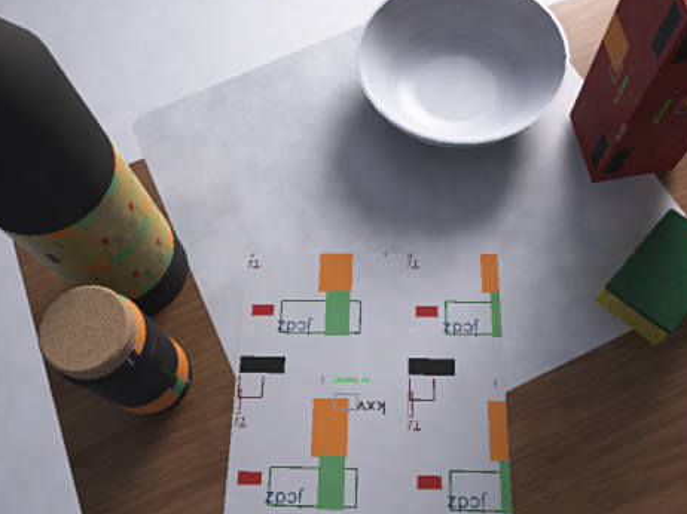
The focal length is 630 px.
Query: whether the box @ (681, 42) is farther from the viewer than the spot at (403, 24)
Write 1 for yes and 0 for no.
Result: 0
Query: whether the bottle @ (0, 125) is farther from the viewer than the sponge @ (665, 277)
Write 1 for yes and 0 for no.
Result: 0
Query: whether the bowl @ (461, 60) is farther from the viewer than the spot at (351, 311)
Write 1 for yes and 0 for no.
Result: 1
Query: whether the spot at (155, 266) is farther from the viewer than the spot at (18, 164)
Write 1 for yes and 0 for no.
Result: 1
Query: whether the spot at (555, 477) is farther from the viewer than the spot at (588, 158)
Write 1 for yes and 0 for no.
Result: 0
